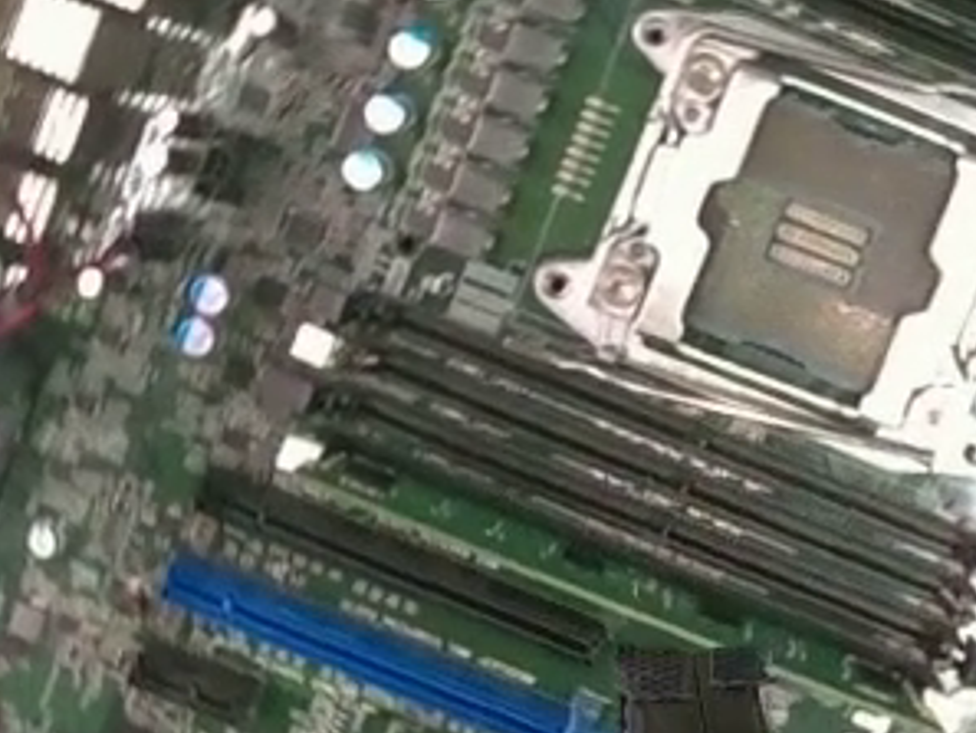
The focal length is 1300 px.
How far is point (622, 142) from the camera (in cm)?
27.1
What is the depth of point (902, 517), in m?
0.27
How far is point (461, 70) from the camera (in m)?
0.27
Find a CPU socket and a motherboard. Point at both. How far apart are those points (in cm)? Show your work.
CPU socket: pixel (826, 225), depth: about 26.8 cm
Motherboard: pixel (760, 215), depth: about 26.8 cm
Difference across the image: about 1.4 cm
Depth difference = 26.8 - 26.8 = 0.0 cm
Total distance = sqrt(difference across the image^2 + depth difference^2) = sqrt(1.4^2 + 0.0^2) = 1.4 cm
